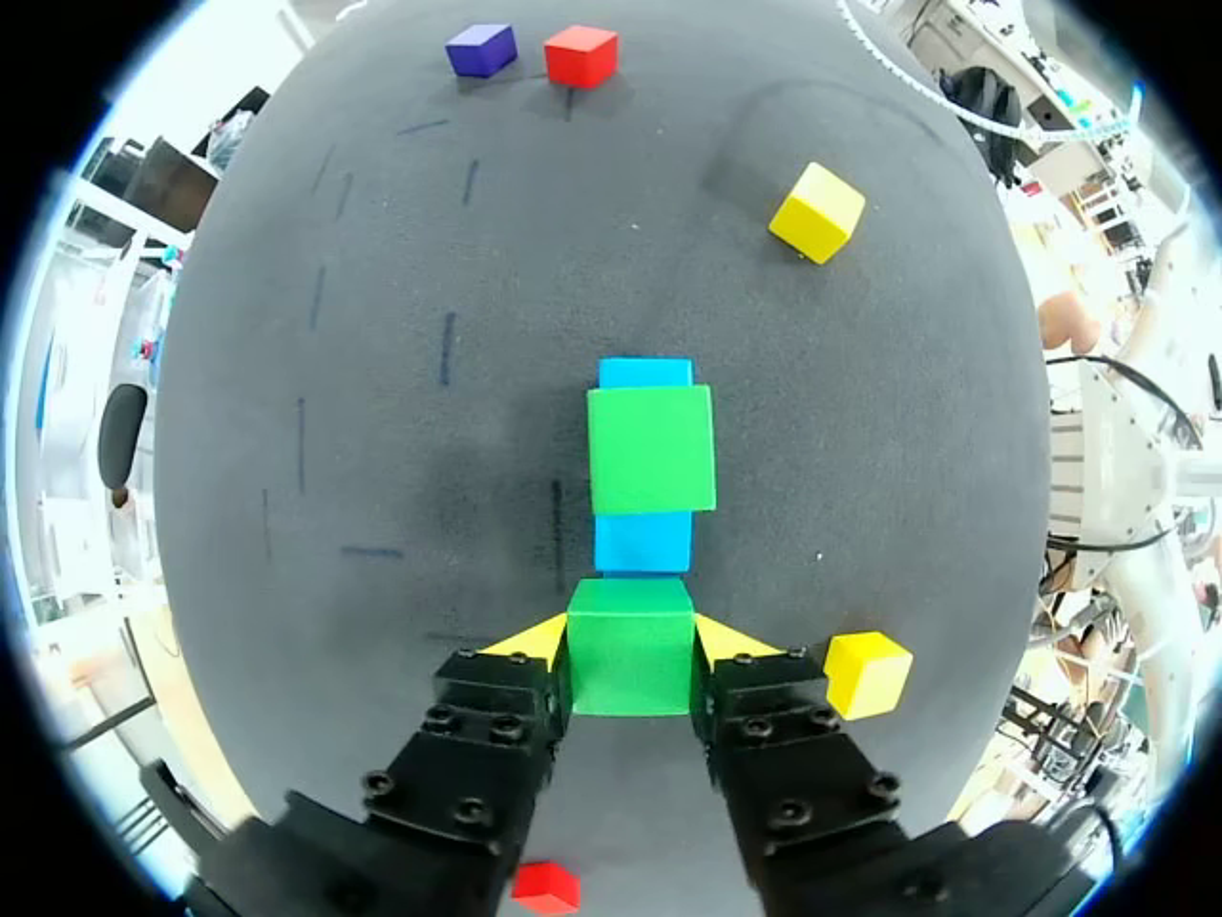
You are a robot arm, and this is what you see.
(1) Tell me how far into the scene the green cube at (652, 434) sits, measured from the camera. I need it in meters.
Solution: Looks like 0.094 meters.
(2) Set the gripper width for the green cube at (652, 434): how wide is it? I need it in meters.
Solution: Approximately 0.029 meters.
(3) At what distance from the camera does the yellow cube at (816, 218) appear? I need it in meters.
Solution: 0.130 meters or so.
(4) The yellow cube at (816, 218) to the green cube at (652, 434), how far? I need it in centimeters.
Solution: Straight line: 12.4 centimeters.
